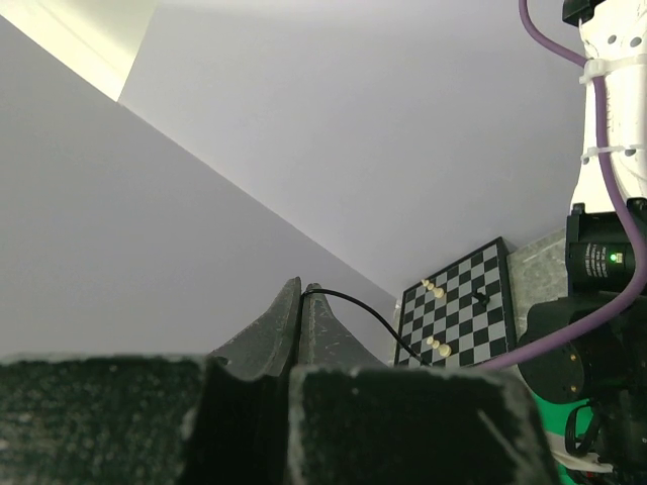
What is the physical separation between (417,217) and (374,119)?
0.26 meters

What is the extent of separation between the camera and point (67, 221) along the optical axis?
2.325 feet

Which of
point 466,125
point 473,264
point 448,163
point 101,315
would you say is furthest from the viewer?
point 473,264

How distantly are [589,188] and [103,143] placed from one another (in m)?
0.86

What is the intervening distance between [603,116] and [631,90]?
0.02 metres

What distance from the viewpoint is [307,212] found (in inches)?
39.55

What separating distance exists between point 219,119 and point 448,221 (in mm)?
568

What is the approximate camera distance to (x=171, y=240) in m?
0.82

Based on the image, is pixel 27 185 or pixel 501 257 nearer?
pixel 27 185

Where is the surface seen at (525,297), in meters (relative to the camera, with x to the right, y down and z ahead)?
(0.398, 0.103, 0.771)

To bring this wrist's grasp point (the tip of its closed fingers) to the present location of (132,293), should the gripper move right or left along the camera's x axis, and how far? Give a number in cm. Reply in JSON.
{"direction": "left", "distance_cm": 34.1}

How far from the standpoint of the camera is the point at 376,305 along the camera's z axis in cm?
109.4

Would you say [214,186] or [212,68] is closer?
[212,68]

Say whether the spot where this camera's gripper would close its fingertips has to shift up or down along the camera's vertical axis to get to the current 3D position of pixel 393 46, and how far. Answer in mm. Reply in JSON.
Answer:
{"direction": "up", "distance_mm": 364}

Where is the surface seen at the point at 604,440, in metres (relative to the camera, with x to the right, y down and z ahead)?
(0.227, 0.157, 0.315)

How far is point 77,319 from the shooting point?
0.65 meters

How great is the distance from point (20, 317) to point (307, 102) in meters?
0.62

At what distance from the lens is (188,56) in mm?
788

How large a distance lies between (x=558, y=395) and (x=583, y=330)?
0.05 metres

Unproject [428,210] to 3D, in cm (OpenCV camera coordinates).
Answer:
(24.4, -7.9, 91.1)

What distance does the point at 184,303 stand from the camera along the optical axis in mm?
773

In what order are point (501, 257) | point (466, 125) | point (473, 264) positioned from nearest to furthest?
point (466, 125)
point (501, 257)
point (473, 264)

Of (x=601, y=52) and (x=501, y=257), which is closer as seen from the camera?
(x=601, y=52)

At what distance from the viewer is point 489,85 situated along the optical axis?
27.27 inches

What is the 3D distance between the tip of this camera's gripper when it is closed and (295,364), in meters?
0.07

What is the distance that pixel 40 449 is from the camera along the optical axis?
0.099 feet

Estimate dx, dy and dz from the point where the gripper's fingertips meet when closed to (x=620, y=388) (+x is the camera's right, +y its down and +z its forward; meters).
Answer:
(0.222, 0.087, 0.135)
